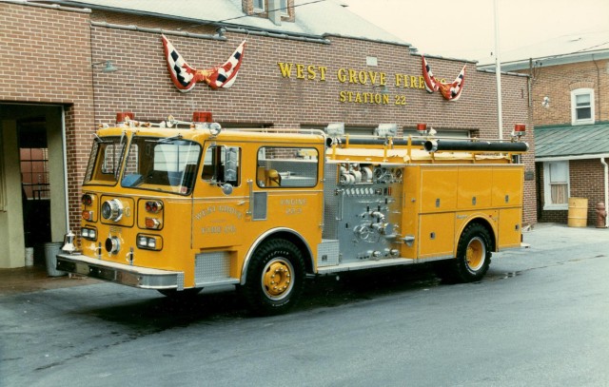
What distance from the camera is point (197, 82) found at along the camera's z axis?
568 inches

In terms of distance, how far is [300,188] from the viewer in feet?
33.1

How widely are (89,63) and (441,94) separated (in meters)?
10.1

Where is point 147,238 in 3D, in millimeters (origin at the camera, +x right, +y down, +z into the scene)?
(-1867, 534, 8930)

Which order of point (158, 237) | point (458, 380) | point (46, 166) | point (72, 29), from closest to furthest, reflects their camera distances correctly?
1. point (458, 380)
2. point (158, 237)
3. point (72, 29)
4. point (46, 166)

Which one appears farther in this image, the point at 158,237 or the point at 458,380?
the point at 158,237

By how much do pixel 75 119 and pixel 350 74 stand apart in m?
7.07

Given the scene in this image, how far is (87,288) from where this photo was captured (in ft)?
39.6

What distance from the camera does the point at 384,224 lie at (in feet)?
37.1

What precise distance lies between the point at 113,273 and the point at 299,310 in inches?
103

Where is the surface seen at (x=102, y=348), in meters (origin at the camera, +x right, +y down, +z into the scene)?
(-2.17, 1.67, 8.05)

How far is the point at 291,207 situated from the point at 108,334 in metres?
2.83

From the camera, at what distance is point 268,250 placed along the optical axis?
9.59m

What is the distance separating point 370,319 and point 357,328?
1.89 feet

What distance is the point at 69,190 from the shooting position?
13133mm

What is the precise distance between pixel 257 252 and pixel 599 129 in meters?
21.5

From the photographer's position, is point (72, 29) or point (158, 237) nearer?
point (158, 237)

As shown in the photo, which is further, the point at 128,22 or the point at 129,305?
the point at 128,22

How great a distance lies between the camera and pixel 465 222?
12.4 metres

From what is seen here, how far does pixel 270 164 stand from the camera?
986cm

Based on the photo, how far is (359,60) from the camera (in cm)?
1778

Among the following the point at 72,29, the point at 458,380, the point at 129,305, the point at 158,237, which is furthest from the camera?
the point at 72,29

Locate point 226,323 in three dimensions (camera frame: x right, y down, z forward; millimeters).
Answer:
(-967, 1626, 9336)
